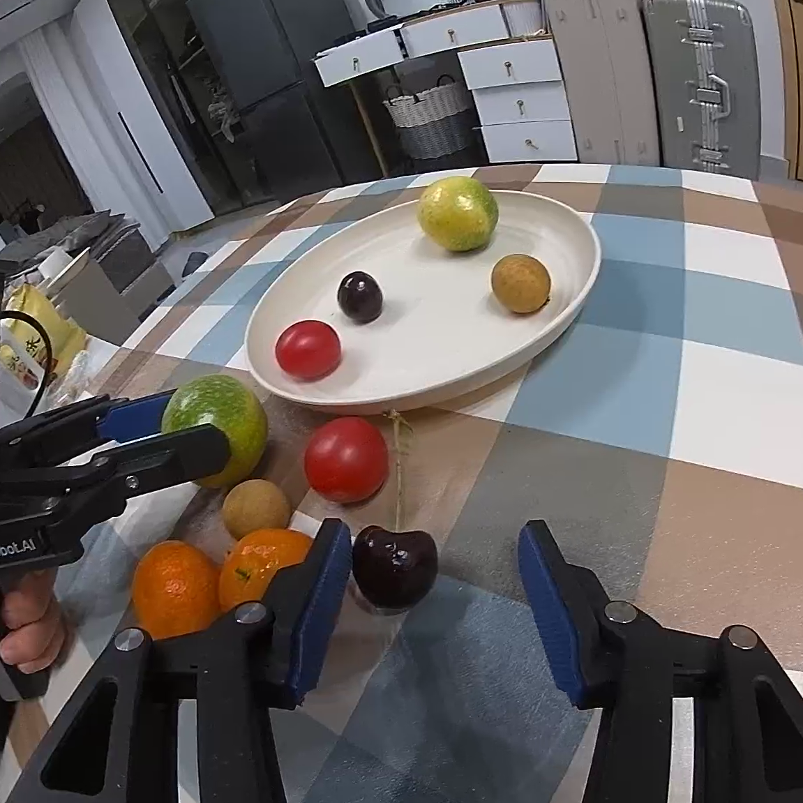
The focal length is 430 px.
[INFO] camera range to the dark cherry located at [392, 566]: 11.8 centimeters.
[INFO] the large green fruit located at [222, 402] → the dark cherry located at [392, 566] length: 9.8 centimeters.
[INFO] closer: the red tomato located at [345, 455] or the white plate: The red tomato.
